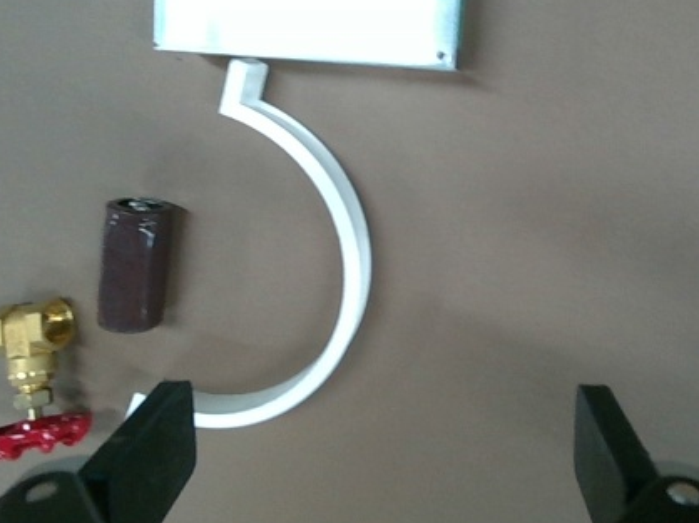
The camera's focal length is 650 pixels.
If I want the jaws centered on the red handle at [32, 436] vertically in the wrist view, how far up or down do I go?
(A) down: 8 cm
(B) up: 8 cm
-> (A)
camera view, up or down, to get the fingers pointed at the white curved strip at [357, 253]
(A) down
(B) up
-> (B)
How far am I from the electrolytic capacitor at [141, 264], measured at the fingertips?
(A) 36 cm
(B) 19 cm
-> (B)
